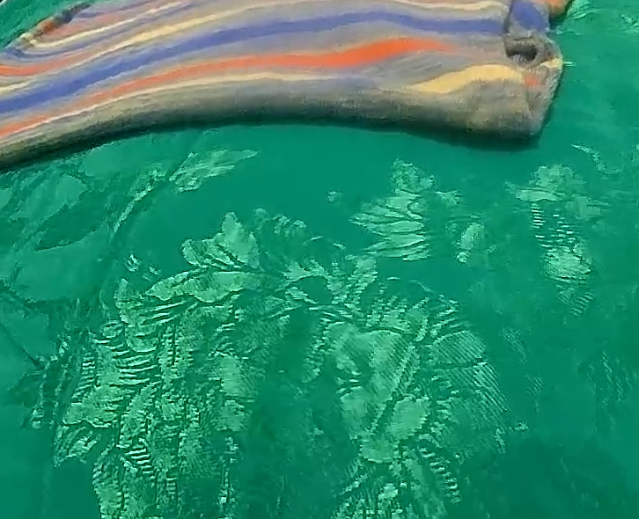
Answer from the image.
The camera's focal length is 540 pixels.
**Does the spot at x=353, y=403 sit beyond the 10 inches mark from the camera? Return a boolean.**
False

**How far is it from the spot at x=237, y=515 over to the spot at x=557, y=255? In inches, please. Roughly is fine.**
4 inches.

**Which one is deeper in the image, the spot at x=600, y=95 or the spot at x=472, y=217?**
The spot at x=600, y=95.

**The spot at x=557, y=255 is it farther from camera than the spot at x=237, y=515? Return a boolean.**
True

